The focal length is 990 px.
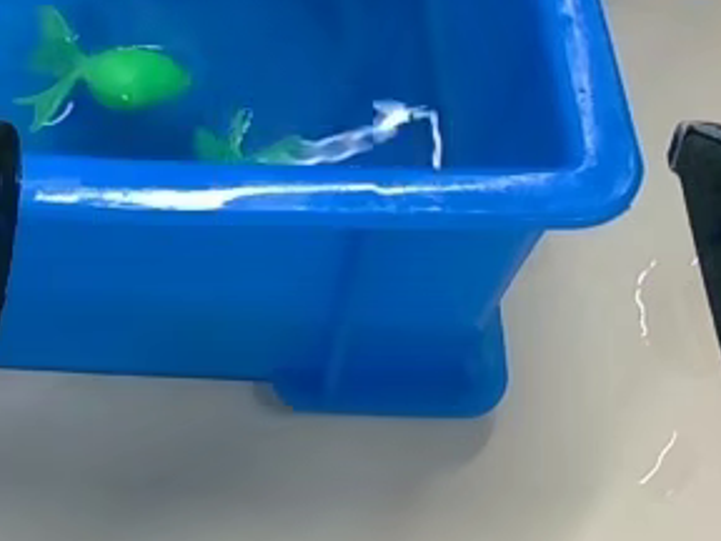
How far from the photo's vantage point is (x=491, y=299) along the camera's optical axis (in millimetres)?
178

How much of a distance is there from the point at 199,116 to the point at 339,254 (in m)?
0.082

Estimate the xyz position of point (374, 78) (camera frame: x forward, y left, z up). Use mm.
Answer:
(238, -3, 47)

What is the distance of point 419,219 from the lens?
14.6 centimetres

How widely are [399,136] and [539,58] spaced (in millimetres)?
60

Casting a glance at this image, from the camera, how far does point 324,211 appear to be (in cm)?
14.2

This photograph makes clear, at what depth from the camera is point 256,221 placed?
5.58 inches

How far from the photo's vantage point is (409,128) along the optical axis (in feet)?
0.755

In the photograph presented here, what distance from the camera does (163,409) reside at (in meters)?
0.204

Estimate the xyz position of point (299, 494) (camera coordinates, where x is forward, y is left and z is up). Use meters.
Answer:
(0.199, 0.013, -0.044)

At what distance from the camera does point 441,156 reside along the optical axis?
8.93 inches

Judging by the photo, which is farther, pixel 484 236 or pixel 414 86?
pixel 414 86

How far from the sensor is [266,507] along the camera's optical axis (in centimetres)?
19.8

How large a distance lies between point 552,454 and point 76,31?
0.148 metres

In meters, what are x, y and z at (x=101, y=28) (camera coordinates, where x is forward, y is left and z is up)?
(0.238, 0.065, 0.060)

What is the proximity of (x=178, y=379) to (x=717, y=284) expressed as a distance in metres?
0.135

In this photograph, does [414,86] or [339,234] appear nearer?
[339,234]

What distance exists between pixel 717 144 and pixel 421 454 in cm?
12.6

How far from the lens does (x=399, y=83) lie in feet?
0.775
